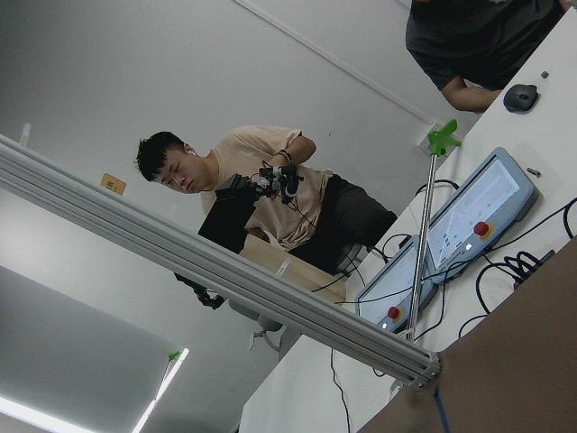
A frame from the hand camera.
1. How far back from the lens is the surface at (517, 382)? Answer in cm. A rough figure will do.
Approximately 54 centimeters.
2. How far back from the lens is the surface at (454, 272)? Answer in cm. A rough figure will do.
Approximately 91 centimeters.
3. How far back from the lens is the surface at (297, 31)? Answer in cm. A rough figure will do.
Approximately 222 centimeters.
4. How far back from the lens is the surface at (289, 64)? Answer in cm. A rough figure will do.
Approximately 230 centimeters.
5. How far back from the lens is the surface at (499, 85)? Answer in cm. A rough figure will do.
Approximately 149 centimeters.
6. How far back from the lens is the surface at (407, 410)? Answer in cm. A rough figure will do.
Approximately 71 centimeters.
